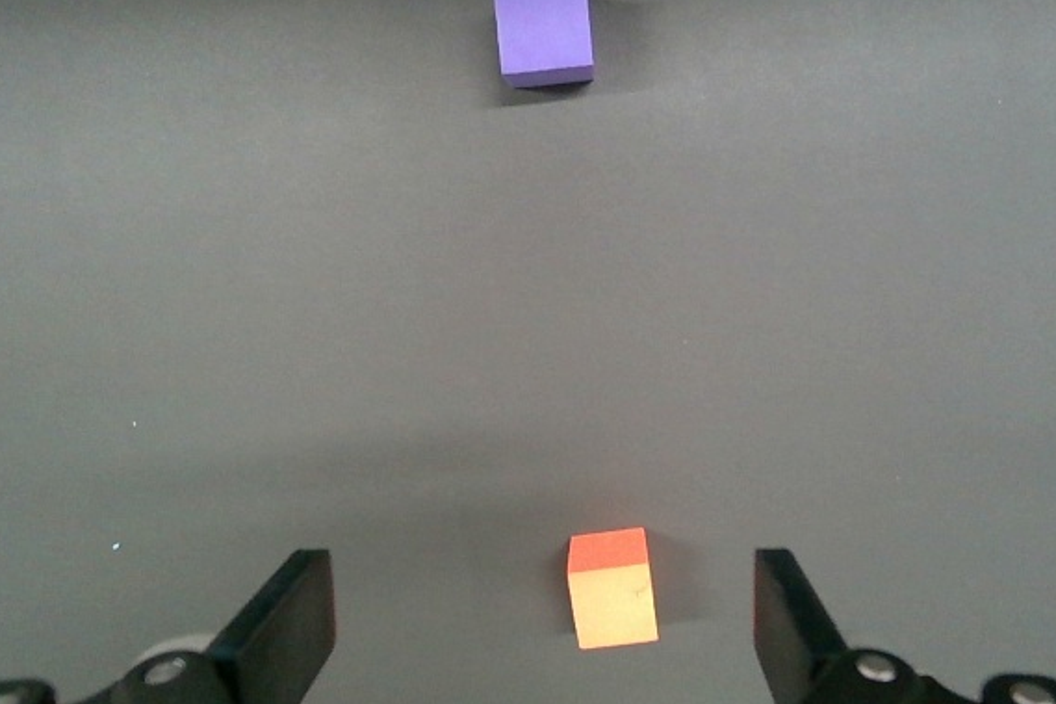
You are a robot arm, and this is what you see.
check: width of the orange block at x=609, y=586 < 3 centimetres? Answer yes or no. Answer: no
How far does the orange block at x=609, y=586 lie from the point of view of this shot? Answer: roughly 53.6 centimetres
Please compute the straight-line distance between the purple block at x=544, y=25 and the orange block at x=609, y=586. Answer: roughly 40.3 centimetres
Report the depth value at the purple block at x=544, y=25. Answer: roughly 48.0 centimetres
